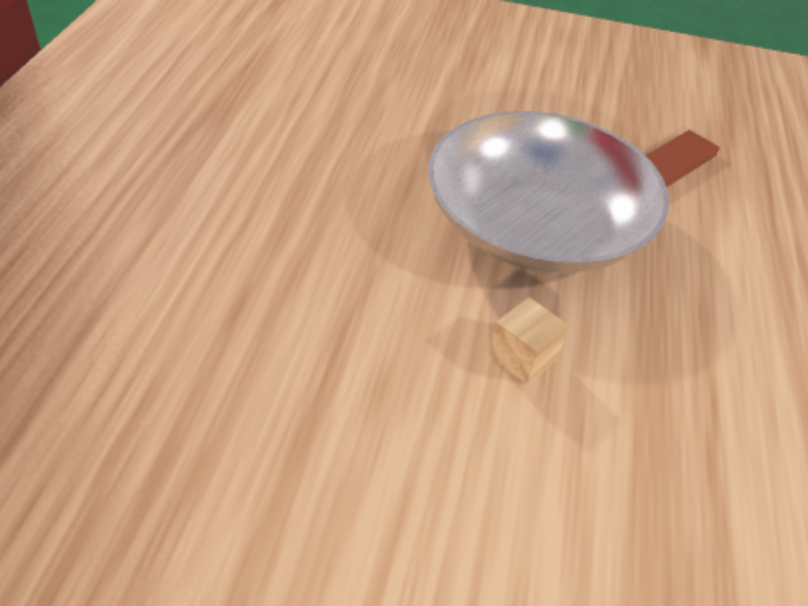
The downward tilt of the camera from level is 46°.
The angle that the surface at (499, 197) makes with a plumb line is 89°.
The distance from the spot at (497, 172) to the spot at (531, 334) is 15 cm.
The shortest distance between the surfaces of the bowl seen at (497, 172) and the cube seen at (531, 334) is 2 cm.
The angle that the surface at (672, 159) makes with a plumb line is 90°.
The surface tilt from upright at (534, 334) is 90°.
